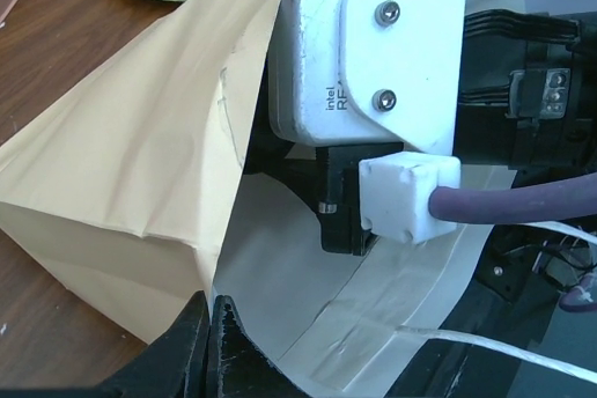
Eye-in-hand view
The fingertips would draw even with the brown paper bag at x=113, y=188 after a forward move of 3.0 cm.
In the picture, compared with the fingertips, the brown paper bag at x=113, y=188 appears higher.
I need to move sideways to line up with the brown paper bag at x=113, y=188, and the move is 3.3 cm to the left.
